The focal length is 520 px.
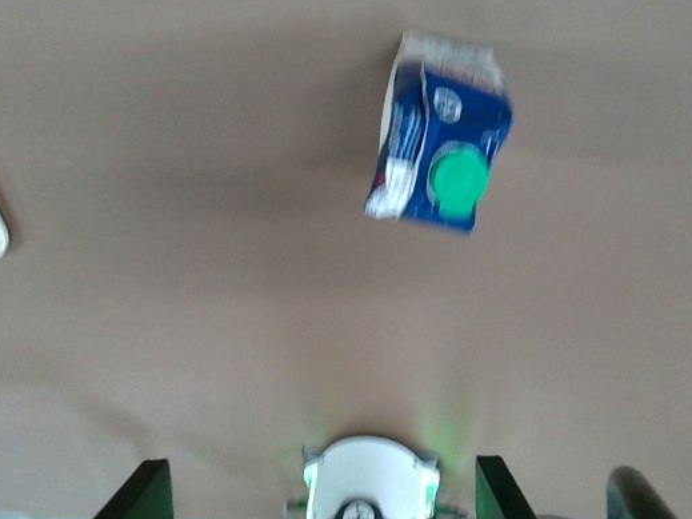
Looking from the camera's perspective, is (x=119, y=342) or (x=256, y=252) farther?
(x=119, y=342)

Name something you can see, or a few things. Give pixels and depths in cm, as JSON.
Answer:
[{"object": "milk", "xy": [440, 154], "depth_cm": 27.5}]

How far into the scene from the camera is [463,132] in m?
0.274

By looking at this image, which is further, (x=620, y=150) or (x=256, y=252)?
(x=256, y=252)

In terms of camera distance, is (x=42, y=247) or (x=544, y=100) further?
(x=42, y=247)

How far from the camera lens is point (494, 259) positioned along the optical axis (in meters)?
0.527

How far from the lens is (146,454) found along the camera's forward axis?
0.771 metres

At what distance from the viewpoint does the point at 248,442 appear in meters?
0.724

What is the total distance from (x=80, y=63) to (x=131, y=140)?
3.07 inches

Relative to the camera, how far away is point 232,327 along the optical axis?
0.619 metres

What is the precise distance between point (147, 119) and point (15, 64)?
12.7 centimetres

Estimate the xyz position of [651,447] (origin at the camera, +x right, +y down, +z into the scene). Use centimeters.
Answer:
(38.8, 23.9, 63.3)

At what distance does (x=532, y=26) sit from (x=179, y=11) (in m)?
0.294

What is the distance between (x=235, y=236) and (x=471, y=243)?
247mm

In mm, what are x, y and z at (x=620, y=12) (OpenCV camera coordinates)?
(215, -193, 402)

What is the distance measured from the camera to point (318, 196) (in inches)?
20.37

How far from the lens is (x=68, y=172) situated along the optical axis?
54.0cm

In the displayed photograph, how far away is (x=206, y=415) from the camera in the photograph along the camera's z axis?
0.707 meters
